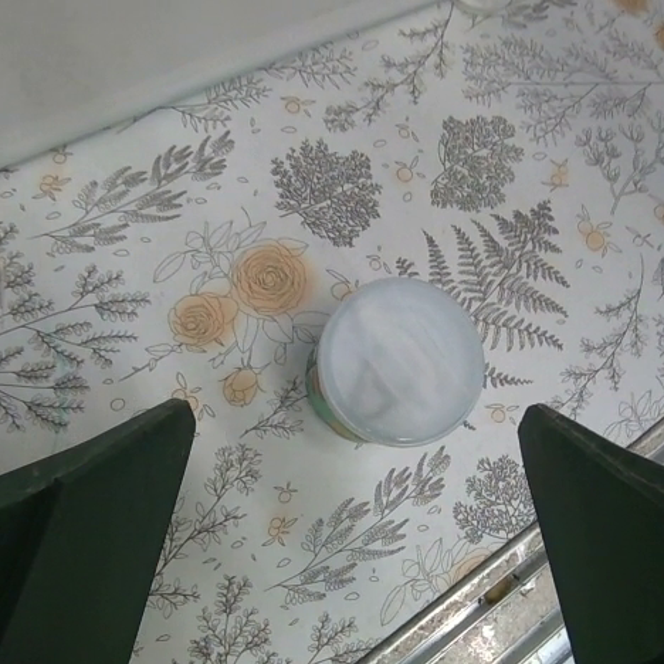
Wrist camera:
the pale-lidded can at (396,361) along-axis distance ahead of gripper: 6 cm
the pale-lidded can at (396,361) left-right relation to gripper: right
